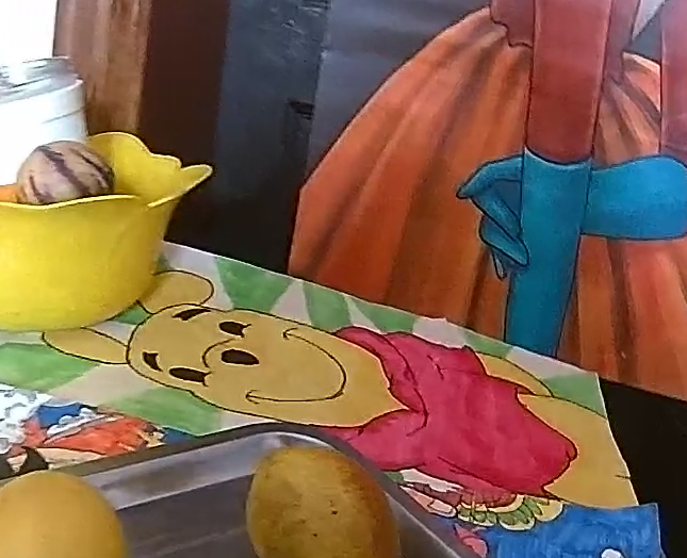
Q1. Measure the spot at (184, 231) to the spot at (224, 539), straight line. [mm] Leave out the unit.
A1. 533

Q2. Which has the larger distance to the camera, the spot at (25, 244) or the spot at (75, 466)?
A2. spot at (25, 244)

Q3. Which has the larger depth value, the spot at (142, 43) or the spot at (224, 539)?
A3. spot at (142, 43)

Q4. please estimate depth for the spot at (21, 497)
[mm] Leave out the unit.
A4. 234

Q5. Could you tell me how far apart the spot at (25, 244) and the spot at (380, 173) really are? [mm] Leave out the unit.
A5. 467

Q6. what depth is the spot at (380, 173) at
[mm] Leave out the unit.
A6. 806

